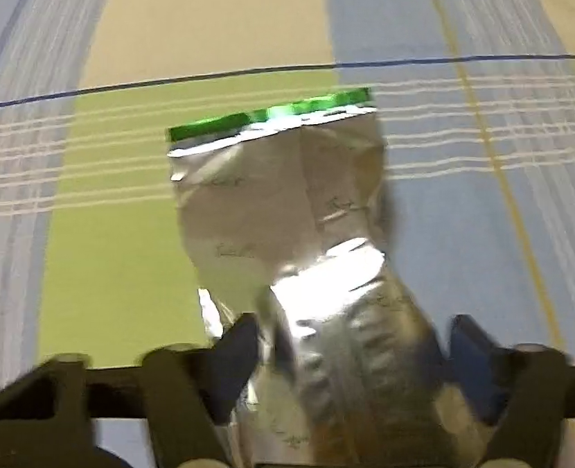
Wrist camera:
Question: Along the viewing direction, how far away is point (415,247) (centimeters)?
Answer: 21.7 cm

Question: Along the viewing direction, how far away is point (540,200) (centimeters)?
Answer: 22.4 cm

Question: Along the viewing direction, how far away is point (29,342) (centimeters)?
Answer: 20.4 cm

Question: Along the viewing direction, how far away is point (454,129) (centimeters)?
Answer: 24.6 cm

